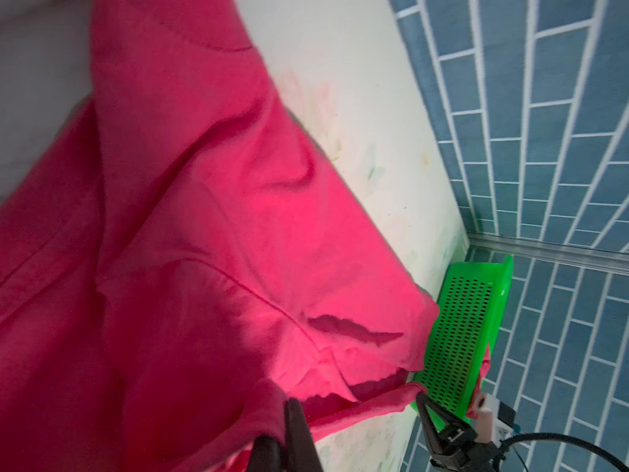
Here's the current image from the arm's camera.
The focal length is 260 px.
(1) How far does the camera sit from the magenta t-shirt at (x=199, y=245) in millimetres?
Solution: 122 mm
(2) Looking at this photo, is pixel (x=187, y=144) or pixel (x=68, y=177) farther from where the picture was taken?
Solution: pixel (x=187, y=144)
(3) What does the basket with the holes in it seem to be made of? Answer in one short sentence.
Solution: It seems to be made of plastic.
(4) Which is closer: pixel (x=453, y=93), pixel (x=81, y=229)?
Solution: pixel (x=81, y=229)
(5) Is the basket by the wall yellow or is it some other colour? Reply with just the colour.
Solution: Green
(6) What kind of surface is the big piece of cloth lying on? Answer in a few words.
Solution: A white, stained tabletop
